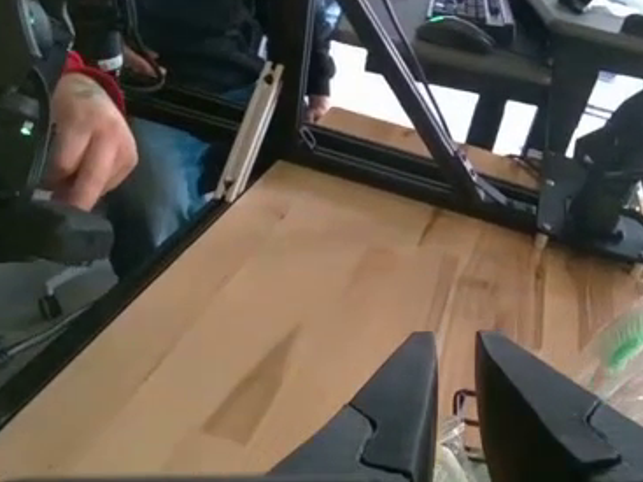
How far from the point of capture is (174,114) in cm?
68.1

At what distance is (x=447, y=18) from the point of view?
889mm

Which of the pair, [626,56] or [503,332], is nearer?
[503,332]

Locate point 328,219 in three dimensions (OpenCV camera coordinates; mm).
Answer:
(9, -21, 563)

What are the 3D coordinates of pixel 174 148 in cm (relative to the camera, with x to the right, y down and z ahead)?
(-25.6, -16.6, 106.4)

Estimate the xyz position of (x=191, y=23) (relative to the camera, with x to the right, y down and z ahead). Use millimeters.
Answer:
(-248, -427, 1167)

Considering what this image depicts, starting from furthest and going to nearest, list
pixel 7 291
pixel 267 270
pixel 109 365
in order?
pixel 7 291 > pixel 267 270 > pixel 109 365

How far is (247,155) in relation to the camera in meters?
0.58

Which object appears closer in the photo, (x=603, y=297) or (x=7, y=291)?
(x=603, y=297)

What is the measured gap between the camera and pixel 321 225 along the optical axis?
1.826 ft

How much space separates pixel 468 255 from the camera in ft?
1.78

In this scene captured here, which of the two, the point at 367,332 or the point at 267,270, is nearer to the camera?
the point at 367,332

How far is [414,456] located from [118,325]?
398 millimetres

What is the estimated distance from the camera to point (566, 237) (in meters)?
0.56

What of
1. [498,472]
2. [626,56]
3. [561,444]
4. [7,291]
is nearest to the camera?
[561,444]

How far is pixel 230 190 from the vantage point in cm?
57.4

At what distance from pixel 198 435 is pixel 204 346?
0.07 metres

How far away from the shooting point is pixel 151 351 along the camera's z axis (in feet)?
1.34

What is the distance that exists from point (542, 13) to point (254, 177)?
0.59 meters

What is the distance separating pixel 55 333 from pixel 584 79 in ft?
2.65

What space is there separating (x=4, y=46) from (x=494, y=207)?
0.45 meters

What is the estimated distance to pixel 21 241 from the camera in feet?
1.12

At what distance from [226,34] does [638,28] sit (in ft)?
2.60
